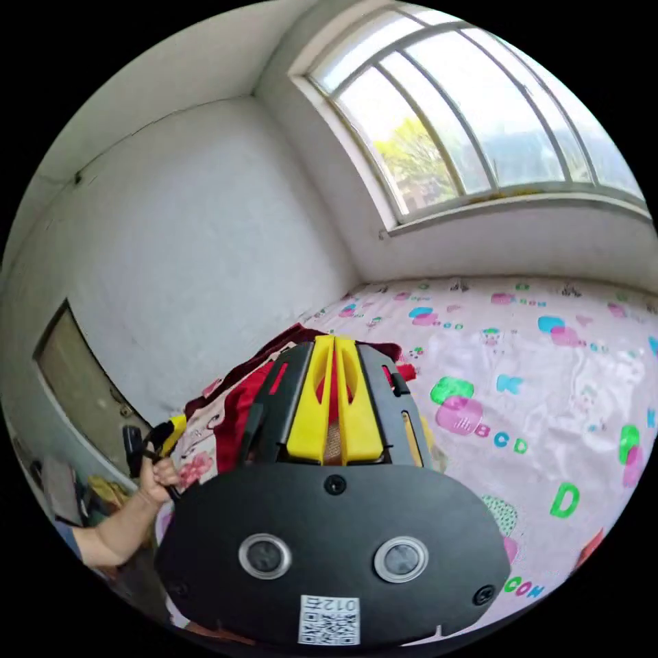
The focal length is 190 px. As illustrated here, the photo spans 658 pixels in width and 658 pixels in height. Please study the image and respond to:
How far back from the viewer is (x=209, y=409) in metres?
0.961
